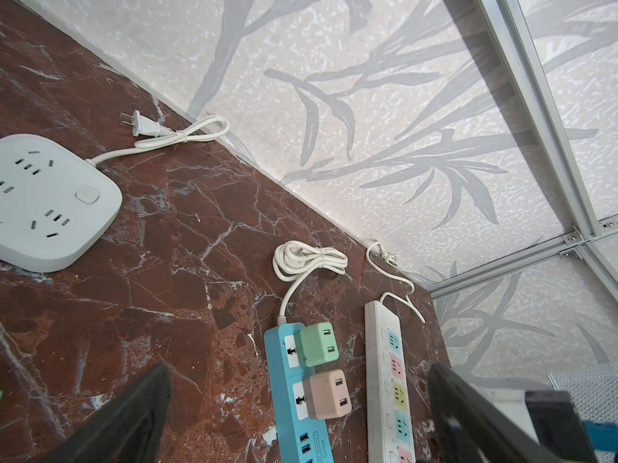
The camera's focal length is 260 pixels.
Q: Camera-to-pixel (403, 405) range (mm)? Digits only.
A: 430
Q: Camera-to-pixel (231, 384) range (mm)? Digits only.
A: 282
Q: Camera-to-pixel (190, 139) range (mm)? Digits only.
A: 375
